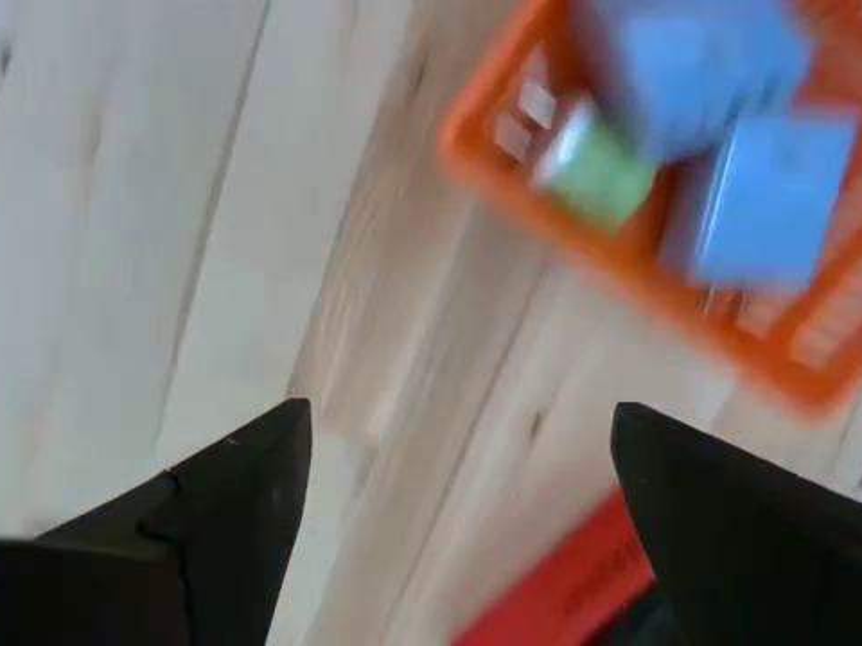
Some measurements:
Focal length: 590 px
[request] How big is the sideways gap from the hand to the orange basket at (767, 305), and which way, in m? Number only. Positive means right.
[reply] 0.123
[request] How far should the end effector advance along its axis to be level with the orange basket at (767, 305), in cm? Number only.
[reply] 10.9
